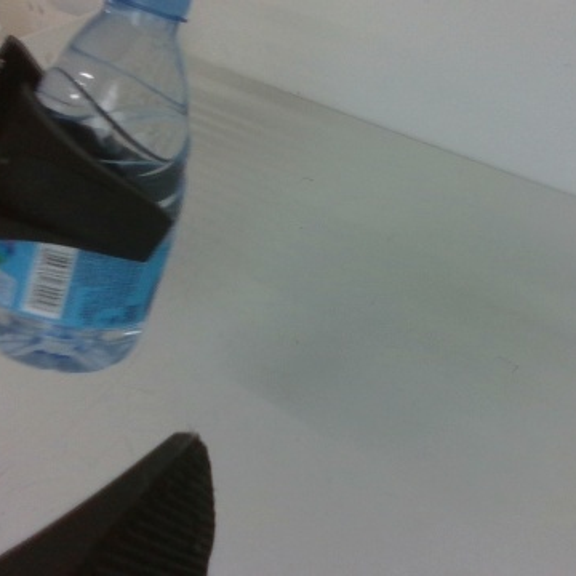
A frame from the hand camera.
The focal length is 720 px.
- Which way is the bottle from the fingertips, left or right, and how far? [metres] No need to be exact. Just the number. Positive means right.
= -0.12
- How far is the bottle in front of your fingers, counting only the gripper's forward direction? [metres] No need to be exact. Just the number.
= 0.14
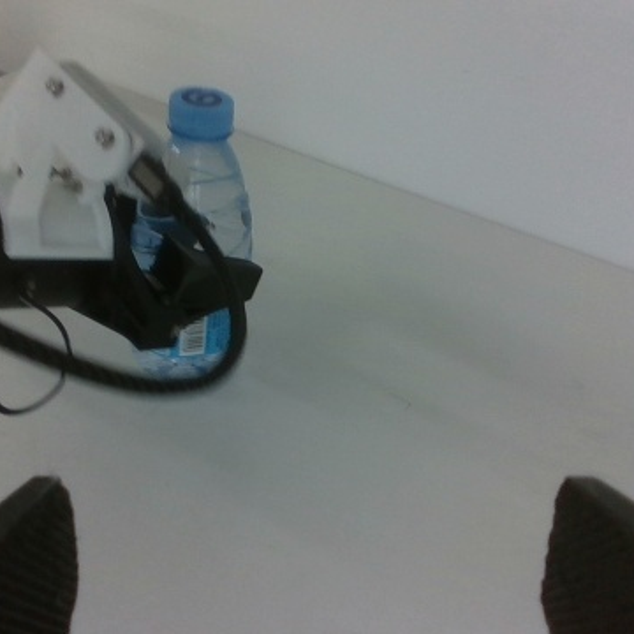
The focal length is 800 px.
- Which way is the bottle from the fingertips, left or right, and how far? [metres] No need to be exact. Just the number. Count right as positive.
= -0.04
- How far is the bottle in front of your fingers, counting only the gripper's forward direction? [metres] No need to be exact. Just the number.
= 0.29
